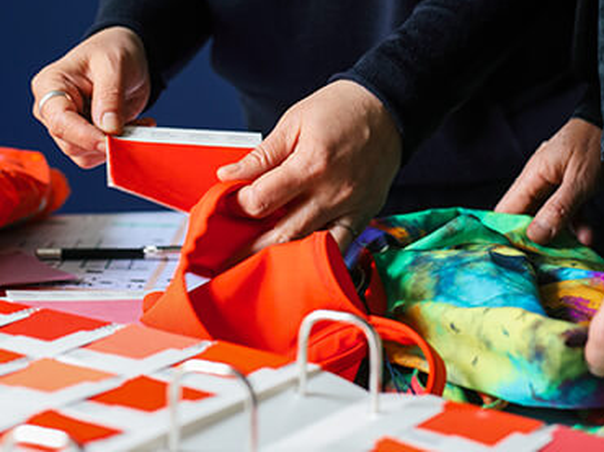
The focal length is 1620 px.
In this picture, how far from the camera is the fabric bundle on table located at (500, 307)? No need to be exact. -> 124 cm.
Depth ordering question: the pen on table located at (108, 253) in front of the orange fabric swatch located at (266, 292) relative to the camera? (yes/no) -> No.
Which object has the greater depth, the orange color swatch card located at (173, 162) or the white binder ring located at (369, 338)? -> The orange color swatch card.
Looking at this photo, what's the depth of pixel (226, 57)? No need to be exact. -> 198 cm.
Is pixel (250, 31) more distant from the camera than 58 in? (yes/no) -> Yes.
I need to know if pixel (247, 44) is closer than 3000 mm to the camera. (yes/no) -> Yes.
